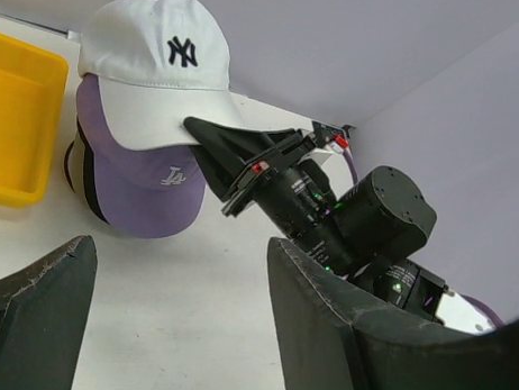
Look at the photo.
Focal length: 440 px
1. Suppose the lavender cap at <143, 188> gets nudged to the left in the picture; would it end up more centred?
no
2. If a waterline drawn on the image rose steadily from its bottom edge, which of the white cap at <154, 48> or the lavender cap at <143, 188> would it reach last?
the white cap
3. A curtain is raised over the photo from its bottom edge. Which of the lavender cap at <143, 188> or the white cap at <154, 48> gets covered first?
the lavender cap
4. Seen from the wrist camera, should the robot steer its gripper right or left to retreat from the white cap at <154, 48>?
right
